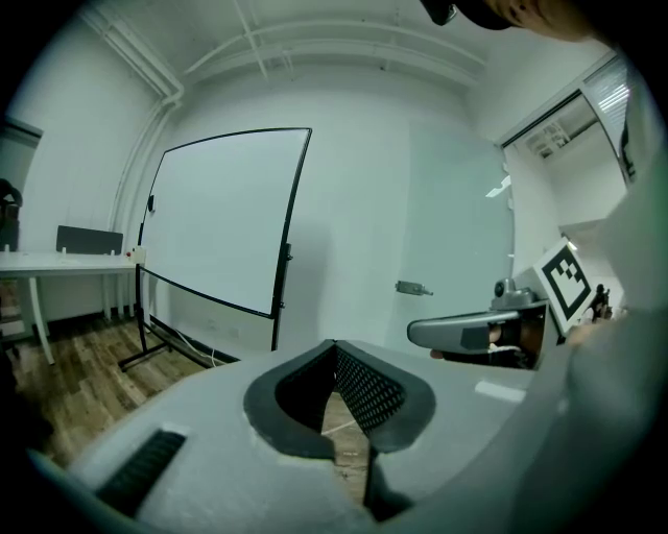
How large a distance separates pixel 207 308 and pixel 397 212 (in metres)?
1.768

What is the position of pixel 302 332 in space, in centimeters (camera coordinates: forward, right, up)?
(113.4, -24.8, -51.5)

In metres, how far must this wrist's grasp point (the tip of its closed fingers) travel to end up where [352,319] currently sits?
1.064

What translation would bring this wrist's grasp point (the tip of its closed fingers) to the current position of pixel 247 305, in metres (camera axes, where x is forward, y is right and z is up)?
(0.523, -0.390, -0.124)

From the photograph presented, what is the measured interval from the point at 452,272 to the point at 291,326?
48.30 inches

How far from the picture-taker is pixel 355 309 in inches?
43.60

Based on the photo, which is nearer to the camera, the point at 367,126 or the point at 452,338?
the point at 452,338

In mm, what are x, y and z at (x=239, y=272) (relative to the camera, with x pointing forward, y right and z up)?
(635, -421, -35)

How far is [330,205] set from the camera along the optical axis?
111.7cm

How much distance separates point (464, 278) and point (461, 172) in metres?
0.830

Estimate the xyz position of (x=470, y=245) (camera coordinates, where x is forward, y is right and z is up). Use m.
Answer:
(0.903, 0.950, 0.136)

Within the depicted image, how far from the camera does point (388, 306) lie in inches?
42.82

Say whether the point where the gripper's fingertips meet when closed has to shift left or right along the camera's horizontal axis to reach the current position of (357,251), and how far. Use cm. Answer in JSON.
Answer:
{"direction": "right", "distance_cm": 15.4}

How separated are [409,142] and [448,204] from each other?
618 millimetres

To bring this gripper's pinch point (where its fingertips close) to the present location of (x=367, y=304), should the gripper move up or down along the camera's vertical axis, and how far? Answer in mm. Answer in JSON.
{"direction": "down", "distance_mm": 229}

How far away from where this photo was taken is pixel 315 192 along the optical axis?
1123 mm

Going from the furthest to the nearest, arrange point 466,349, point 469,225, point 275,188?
1. point 469,225
2. point 275,188
3. point 466,349

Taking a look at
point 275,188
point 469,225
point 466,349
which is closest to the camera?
point 466,349

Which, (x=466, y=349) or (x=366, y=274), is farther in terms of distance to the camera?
(x=366, y=274)

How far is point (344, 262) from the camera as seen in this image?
3.652 feet

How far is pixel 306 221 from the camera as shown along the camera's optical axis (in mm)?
1129

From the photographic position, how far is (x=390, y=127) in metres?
1.071

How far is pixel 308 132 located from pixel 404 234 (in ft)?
2.867

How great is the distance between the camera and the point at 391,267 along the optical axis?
1085mm

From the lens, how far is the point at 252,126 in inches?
45.54

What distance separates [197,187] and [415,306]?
4.971ft

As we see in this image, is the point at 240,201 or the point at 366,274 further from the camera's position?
the point at 366,274
